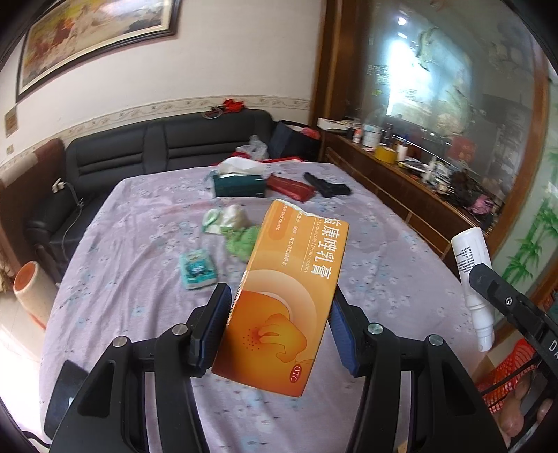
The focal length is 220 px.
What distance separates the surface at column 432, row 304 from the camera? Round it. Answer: 0.33 m
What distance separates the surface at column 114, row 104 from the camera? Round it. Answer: 1.12 m
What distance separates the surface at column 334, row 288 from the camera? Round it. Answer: 0.10 m
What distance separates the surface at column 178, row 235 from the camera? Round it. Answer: 0.44 m
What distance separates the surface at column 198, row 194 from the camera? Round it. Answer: 0.58 m
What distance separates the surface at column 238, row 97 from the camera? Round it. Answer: 1.46 m
